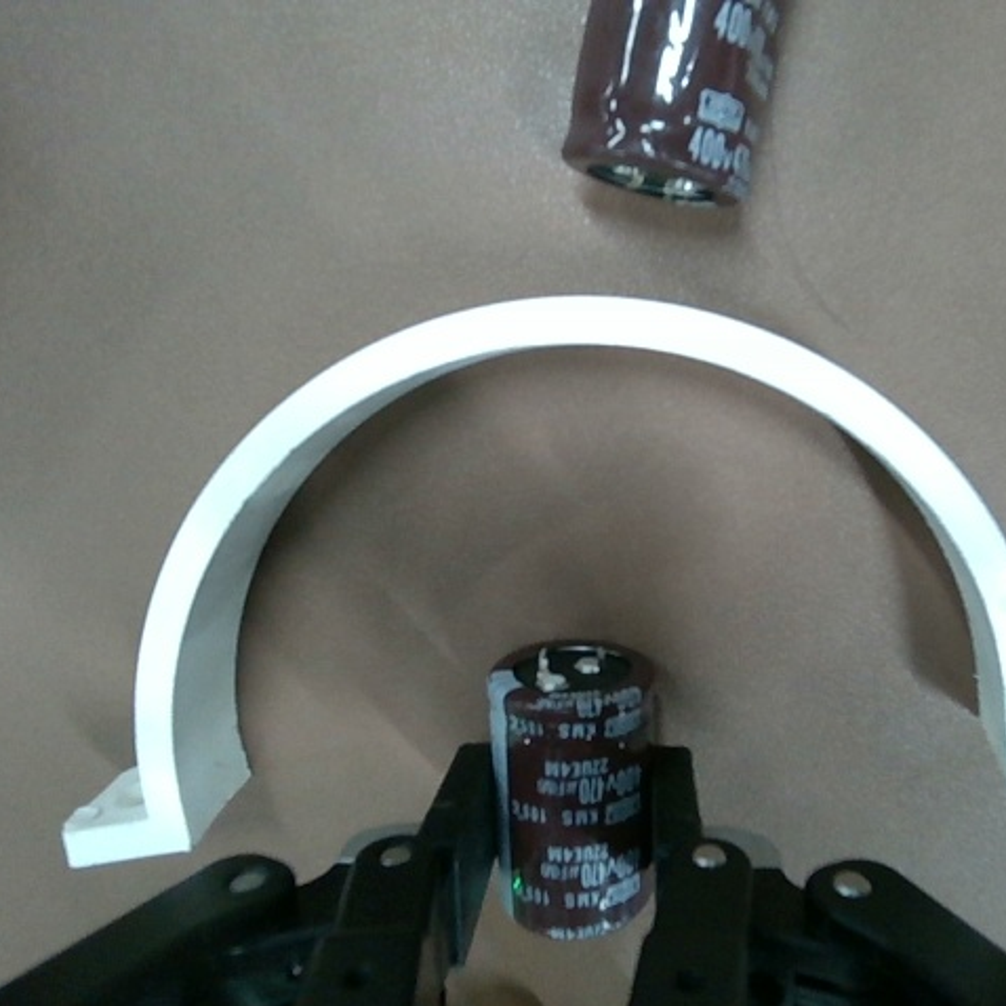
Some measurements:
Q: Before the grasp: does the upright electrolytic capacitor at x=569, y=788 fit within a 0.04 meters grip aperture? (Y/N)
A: Y
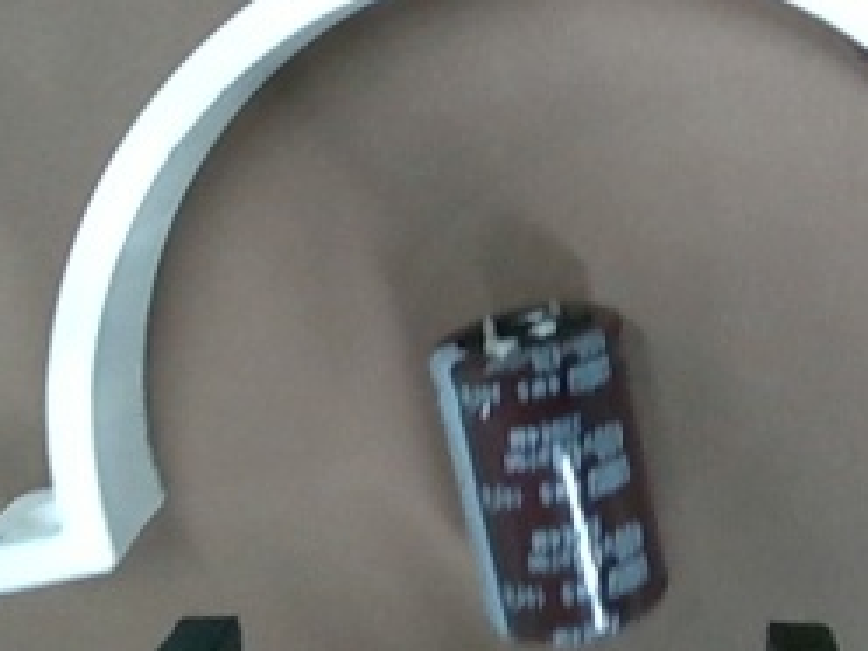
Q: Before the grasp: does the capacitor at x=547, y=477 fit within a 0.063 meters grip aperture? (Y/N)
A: Y
